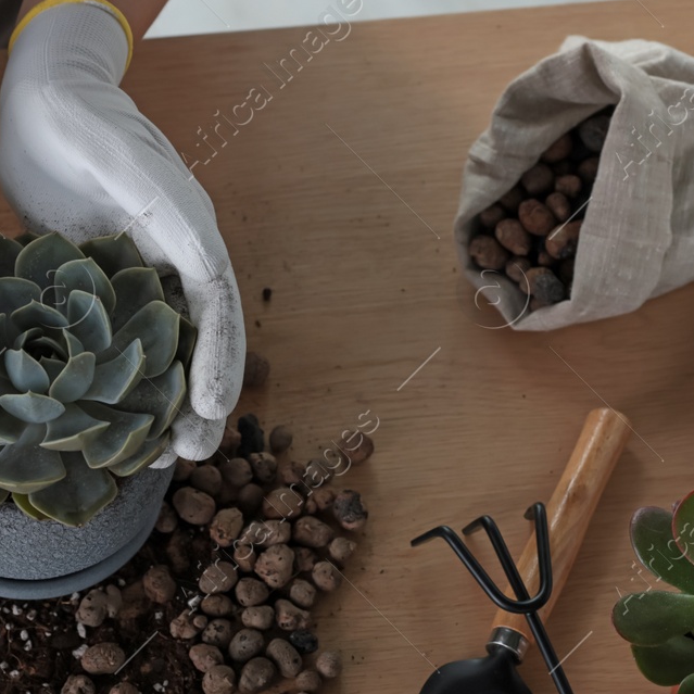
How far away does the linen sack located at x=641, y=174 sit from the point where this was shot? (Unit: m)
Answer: 0.779 meters
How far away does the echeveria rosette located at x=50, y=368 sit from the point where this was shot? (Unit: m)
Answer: 0.625 meters
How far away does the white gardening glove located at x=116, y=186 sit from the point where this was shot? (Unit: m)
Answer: 0.686 meters
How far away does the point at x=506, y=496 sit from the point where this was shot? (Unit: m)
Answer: 0.785 meters
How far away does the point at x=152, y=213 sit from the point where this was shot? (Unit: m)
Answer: 0.677 meters
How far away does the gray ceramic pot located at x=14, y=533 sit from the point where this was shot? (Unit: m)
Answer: 0.673 meters
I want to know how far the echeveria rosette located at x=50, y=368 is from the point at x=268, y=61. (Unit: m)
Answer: 0.312 meters
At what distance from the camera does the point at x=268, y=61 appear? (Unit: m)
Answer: 0.857 meters
